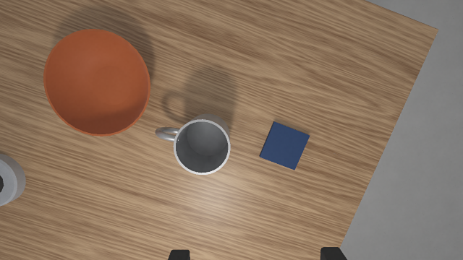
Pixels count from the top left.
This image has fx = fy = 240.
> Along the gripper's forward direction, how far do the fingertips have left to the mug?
About 30.0 centimeters
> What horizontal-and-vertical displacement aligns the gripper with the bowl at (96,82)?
Left 23.3 centimeters, up 8.8 centimeters
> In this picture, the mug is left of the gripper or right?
Left
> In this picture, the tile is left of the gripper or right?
Right
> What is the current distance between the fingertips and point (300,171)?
About 33.3 centimeters
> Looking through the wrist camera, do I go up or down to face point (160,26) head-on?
Up
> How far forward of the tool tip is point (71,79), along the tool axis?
About 28.7 centimeters
